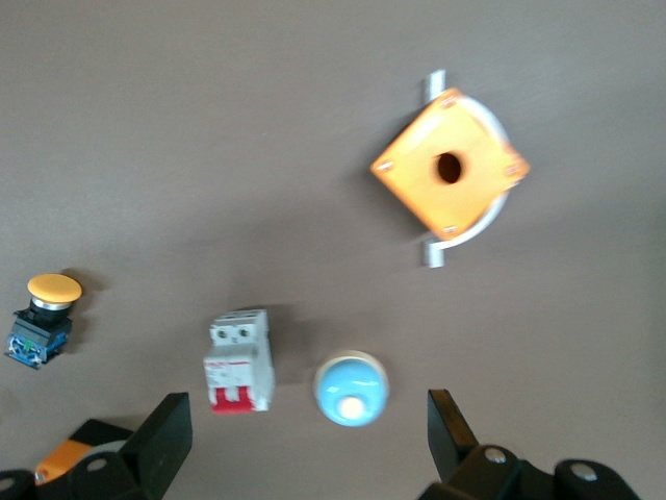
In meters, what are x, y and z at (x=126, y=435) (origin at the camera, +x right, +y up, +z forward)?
(-0.201, -0.178, 0.385)

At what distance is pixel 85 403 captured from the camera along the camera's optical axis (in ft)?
1.269

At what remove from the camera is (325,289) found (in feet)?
1.171

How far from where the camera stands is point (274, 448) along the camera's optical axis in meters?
0.391

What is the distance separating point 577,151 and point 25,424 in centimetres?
56.7

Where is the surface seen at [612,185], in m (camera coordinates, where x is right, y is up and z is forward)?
(0.231, 0.055, 0.332)

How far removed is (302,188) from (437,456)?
0.247 meters

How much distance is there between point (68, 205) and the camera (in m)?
0.349

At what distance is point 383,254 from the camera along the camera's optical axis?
349mm

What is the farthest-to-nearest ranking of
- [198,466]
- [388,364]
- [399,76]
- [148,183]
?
[198,466] > [388,364] > [148,183] > [399,76]

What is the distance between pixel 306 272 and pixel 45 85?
0.872 feet

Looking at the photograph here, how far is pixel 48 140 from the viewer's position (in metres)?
0.338

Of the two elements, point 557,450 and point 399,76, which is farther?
point 557,450

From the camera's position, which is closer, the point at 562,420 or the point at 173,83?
the point at 173,83

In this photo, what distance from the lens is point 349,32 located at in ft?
1.033

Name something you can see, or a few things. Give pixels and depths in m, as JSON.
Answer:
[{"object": "circuit breaker", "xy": [239, 360], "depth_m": 0.303}]

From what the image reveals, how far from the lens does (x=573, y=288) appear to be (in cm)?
35.0

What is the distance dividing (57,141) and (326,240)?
243mm
